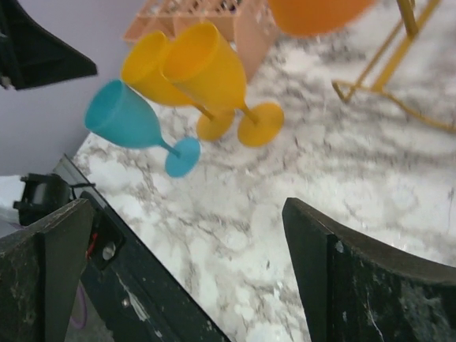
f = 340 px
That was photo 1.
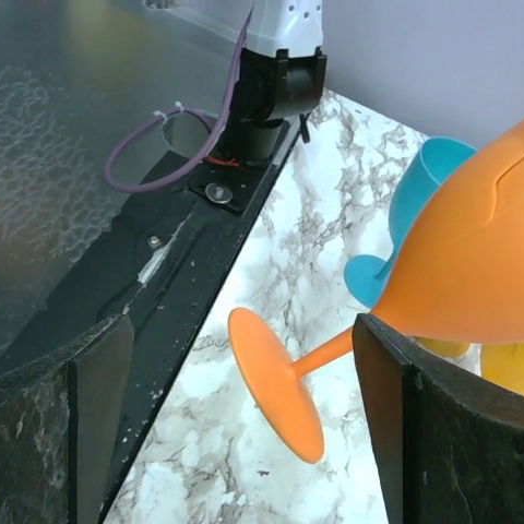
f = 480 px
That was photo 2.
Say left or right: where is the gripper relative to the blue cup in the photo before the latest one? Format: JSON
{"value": "right"}
